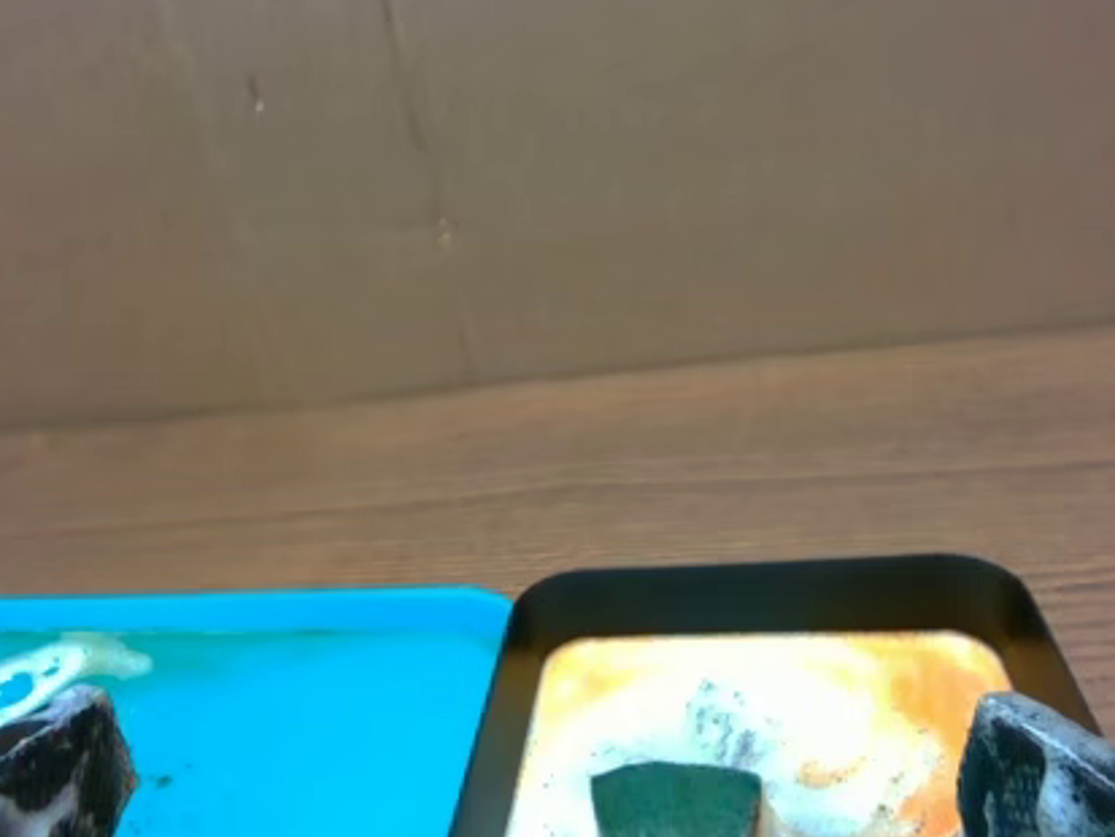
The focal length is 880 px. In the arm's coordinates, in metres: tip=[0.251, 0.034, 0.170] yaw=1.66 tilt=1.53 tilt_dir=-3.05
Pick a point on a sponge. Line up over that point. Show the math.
Sponge: at (673, 827)
Where the gripper would land: below the image
Error right in the image ≈ 0.013 m
Error up in the image ≈ 0.104 m
Image right, in the arm's axes = (cos(yaw), sin(yaw)) = (cos(1.66), sin(1.66)) = (-0.089, 0.996)
Image up, in the arm's axes = (-sin(yaw), cos(yaw)) = (-0.996, -0.089)
Move = error right * image right + error up * image up = 0.013 * (-0.089, 0.996) + 0.104 * (-0.996, -0.089) = (-0.105, 0.004) m
Goal = tip + move = (0.251, 0.034) + (-0.105, 0.004) = (0.146, 0.038) m
Distance to move = sqrt((-0.105)^2 + 0.004^2) = 0.105 m
Lined up to begin with (within 0.02 m)? 0.105 >= 0.02, so no
